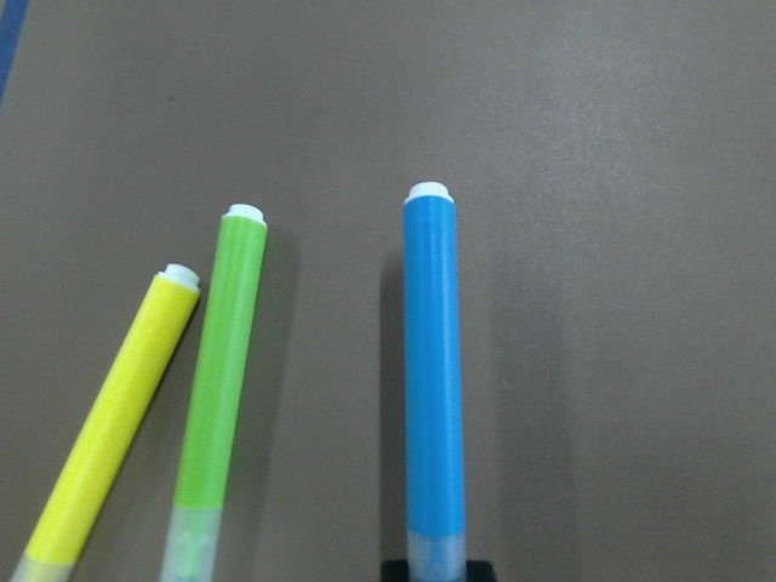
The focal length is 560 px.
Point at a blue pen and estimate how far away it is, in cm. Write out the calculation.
Location: (432, 344)
Opposite edges: (407, 382), (460, 381)
Apparent span = √((460 - 407)² + (382 - 381)²) = 53 px
Physical span ≈ 1.4 cm
Depth = focal length × physical span / apparent span = 560 × 1.4 / 53 = 14.8 cm
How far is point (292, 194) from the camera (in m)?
0.203
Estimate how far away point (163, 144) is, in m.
0.211
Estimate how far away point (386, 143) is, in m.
0.206
